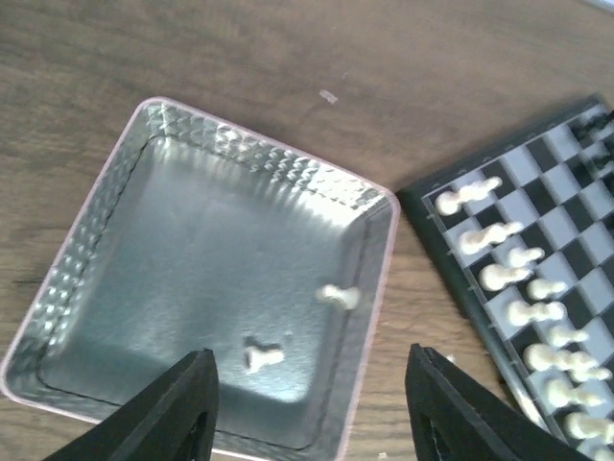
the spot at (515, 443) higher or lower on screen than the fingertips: Lower.
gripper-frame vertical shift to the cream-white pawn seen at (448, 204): Down by 0.03 m.
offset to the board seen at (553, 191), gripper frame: Right by 0.22 m, then down by 0.04 m, then forward by 0.25 m.
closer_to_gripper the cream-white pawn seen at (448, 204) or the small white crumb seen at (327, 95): The cream-white pawn.
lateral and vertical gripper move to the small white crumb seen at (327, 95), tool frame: Right by 0.01 m, then up by 0.04 m.
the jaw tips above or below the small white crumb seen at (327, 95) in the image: Below.
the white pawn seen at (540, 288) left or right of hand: Right.
